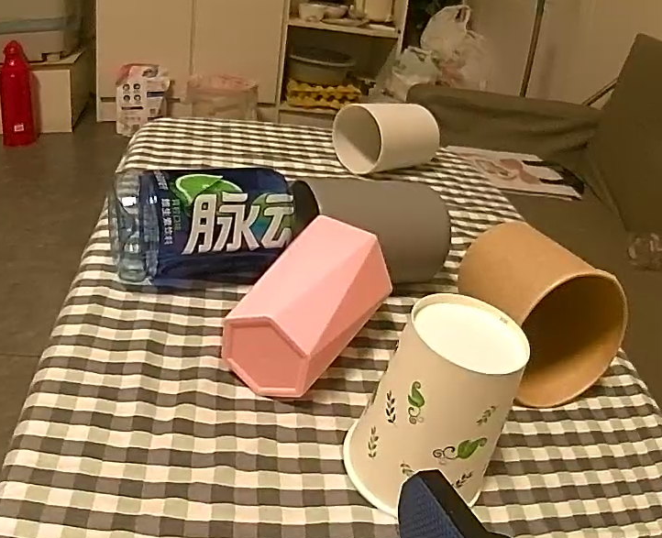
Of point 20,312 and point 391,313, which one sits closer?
point 391,313

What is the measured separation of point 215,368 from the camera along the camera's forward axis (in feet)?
0.944

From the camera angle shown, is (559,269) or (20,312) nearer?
(559,269)

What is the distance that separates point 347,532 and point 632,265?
102.1 cm

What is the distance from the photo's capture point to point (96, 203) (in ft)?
4.807

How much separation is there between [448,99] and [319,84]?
3.298 ft

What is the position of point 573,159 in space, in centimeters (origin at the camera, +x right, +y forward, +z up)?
(66.7, 141.0, 29.6)

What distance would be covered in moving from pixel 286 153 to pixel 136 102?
1.535 meters

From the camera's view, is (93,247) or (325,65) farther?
(325,65)

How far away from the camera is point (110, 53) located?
188.4 cm

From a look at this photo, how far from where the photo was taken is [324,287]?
0.281 m

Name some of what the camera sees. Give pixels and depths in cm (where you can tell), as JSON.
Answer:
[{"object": "grey cup", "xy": [382, 225], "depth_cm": 35.0}, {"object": "pink hexagonal cup", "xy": [304, 302], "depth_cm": 27.0}, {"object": "blue labelled plastic bottle", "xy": [199, 234], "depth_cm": 32.4}, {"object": "white cup", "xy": [387, 137], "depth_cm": 53.9}, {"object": "brown paper cup", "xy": [546, 312]}, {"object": "checkered table", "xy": [208, 518], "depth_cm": 21.1}]

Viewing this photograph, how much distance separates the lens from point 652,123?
1.162 m

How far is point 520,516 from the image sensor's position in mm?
244

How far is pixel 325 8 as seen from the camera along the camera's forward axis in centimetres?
212.9

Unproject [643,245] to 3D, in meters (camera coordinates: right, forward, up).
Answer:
(0.645, 1.025, 0.061)

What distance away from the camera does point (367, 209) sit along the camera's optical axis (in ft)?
1.142

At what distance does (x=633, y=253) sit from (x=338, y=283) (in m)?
0.985
